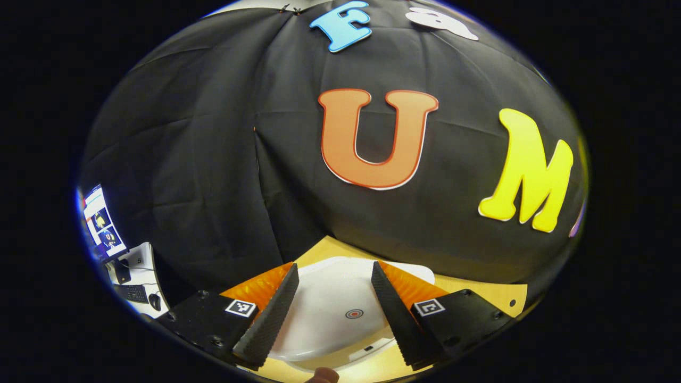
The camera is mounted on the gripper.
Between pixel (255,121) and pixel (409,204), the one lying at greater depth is pixel (255,121).
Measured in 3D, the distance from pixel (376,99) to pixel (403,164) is 18.1 cm.
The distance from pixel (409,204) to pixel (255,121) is 57.7 cm.
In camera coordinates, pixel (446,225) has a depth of 34.9 cm.
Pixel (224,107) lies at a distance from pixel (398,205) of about 64.2 cm.
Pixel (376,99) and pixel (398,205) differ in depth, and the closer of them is pixel (376,99).
